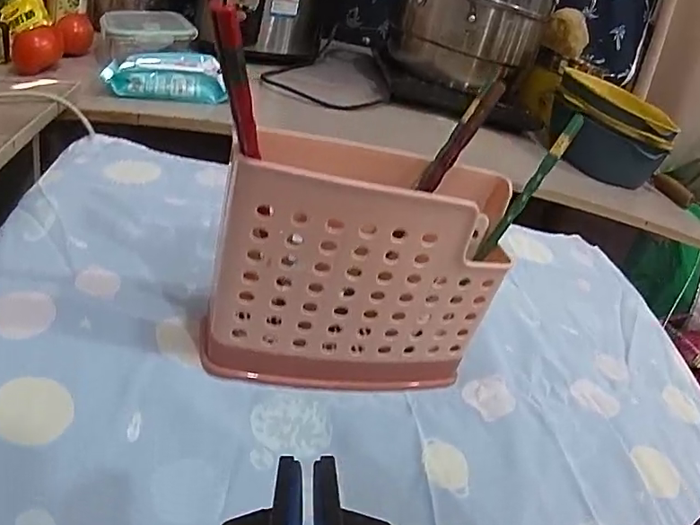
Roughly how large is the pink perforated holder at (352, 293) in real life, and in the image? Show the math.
True size ≈ 15.9 cm
Opposite edges: (340, 388), (382, 149)
Size in the image = √((382 − 340)² + (388 − 149)²) = 243 px
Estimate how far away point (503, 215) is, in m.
0.359
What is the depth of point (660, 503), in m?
0.338
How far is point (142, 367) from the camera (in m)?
0.341
